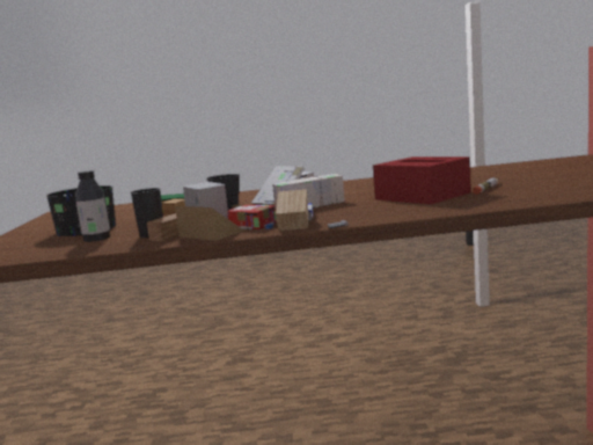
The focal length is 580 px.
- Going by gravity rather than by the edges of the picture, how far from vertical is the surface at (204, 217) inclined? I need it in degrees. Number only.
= 0
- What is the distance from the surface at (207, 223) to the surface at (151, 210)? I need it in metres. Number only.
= 0.131
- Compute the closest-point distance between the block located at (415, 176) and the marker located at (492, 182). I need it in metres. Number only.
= 0.009
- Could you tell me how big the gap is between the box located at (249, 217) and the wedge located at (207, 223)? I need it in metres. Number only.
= 0.007
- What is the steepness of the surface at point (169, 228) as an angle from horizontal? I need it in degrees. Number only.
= 90
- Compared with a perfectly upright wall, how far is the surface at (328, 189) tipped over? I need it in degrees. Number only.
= 0
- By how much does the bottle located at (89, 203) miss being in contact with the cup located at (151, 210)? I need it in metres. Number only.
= 0.059
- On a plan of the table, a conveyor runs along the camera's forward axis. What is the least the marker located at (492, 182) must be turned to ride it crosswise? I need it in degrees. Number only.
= 54
